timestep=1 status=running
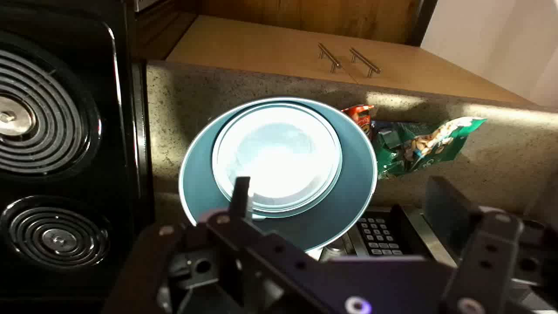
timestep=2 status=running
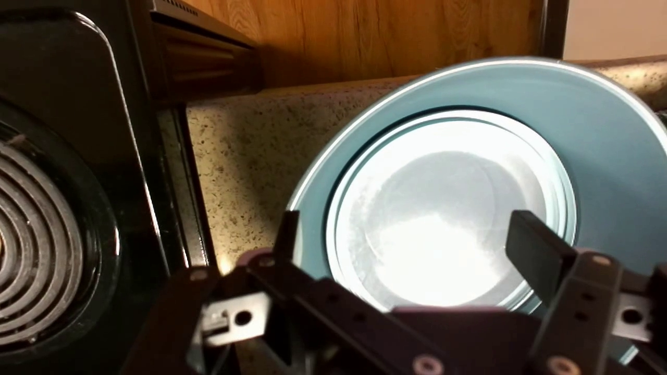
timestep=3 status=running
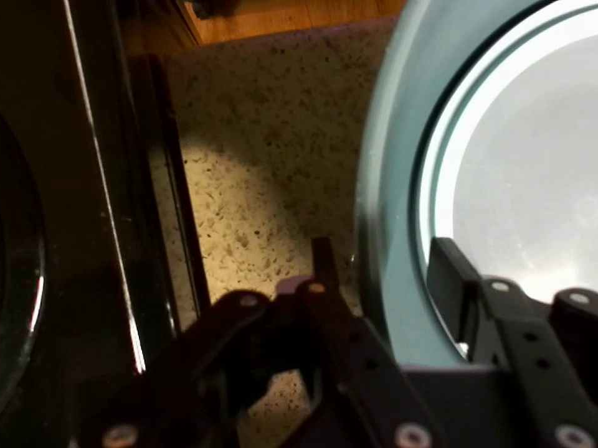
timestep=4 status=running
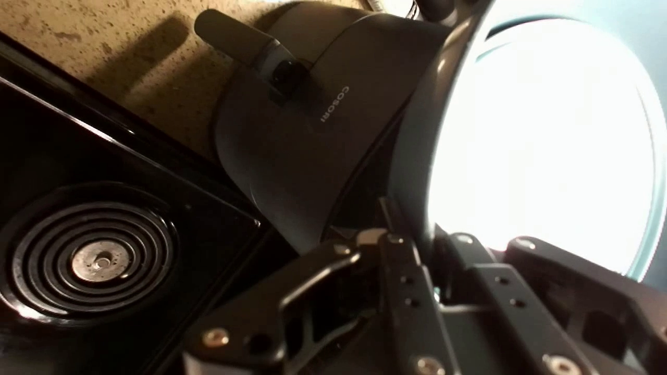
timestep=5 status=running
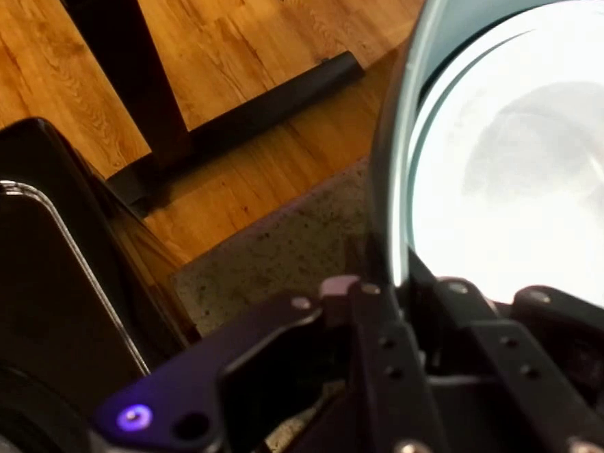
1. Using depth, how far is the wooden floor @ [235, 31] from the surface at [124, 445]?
49.9 in
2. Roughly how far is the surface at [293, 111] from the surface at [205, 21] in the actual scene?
13.3 in
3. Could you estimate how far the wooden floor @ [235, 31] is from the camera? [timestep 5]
48.4 in
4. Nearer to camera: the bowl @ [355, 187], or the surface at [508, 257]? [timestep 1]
the surface at [508, 257]
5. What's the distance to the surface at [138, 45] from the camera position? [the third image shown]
8.4 in
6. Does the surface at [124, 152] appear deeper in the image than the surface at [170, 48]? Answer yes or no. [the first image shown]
no
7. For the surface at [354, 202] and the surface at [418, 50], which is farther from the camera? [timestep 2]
the surface at [418, 50]
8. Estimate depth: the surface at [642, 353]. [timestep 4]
3.5 in
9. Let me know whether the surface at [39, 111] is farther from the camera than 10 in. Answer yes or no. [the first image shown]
yes
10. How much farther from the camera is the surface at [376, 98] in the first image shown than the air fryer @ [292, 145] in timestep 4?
9.2 in
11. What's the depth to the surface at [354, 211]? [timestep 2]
13.3 in
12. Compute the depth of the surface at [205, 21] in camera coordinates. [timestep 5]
48.5 in
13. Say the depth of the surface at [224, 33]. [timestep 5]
48.2 in
